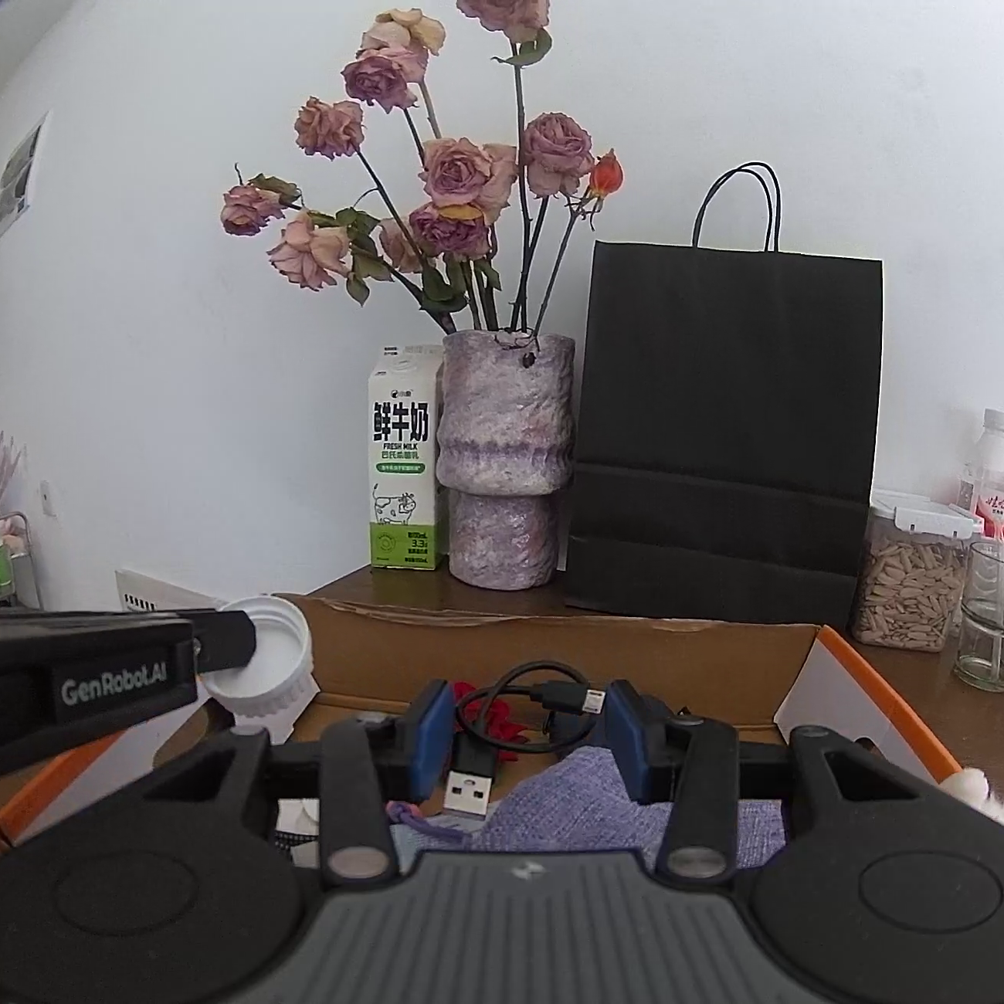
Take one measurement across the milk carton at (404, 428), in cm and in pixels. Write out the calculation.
Real span ≈ 23.1 cm
Endpoints: (404, 347), (406, 567)
Span in pixels = sqrt((406 - 404)^2 + (567 - 347)^2) = 220 px
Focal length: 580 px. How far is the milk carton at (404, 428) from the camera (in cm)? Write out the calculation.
Distance from the camera = focal length * real span / span in pixels = 580 * 23.1 / 220 = 60.9 cm
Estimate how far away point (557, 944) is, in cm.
4.4
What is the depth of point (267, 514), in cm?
78.1
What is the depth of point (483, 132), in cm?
52.8
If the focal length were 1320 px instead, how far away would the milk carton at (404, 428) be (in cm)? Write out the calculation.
Distance from the camera = focal length * real span / span in pixels = 1320 * 23.1 / 220 = 138.6 cm
